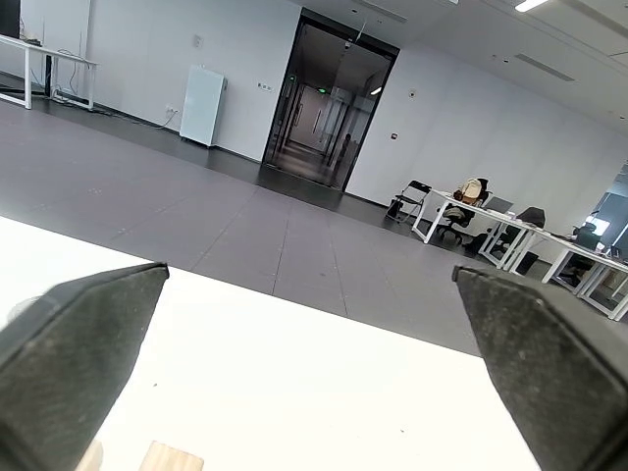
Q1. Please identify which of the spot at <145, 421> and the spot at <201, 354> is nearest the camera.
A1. Should be the spot at <145, 421>.

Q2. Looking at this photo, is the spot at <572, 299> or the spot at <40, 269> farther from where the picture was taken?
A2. Looks like the spot at <40, 269>.

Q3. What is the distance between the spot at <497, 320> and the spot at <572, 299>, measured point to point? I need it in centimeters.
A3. Roughly 1.6 cm.

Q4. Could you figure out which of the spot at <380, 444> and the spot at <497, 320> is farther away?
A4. the spot at <380, 444>

